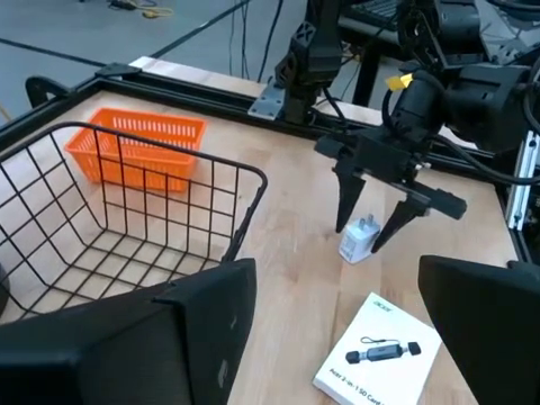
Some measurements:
Question: Gripper-to-white box at (x=383, y=380) alignment offset, please. Tell me briefly.
Answer: Adjust 6.1 centimetres to the right and 20.1 centimetres down.

Question: would 10 centimetres of forward travel leave the gripper short of the white box at (x=383, y=380)
True or false?
Answer: true

